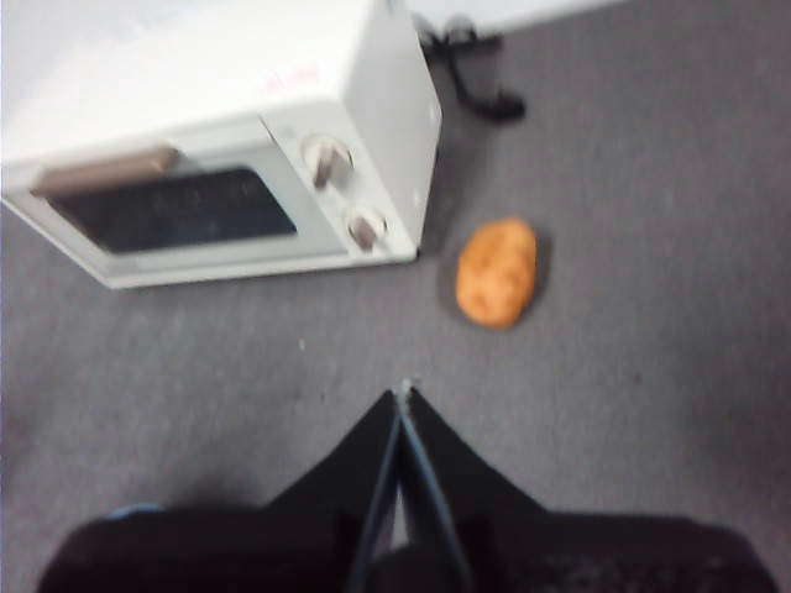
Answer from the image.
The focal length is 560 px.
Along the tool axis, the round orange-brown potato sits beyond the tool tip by 29.2 centimeters.
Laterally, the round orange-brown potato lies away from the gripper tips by 7.1 centimeters right.
